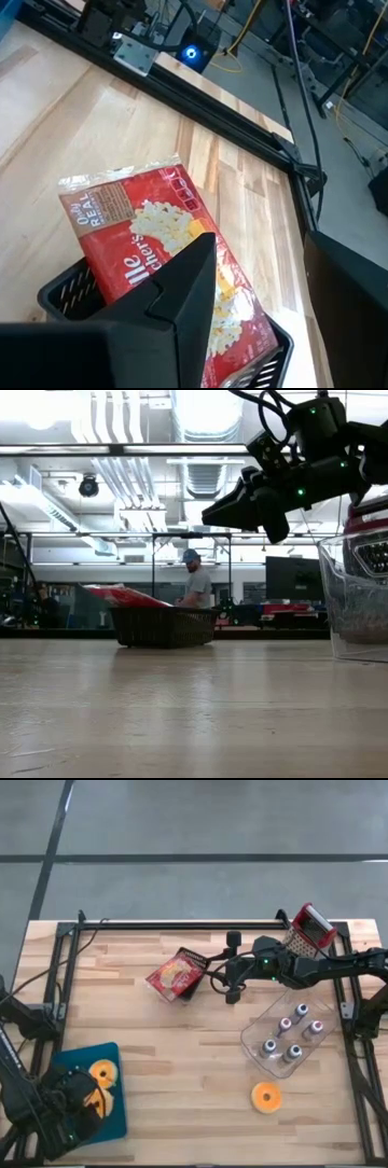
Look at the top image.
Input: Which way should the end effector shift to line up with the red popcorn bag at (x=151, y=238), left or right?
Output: Left, as far as I can tell.
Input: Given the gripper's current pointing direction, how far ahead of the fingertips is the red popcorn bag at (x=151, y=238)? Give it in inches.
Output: Approximately 4.5 in.
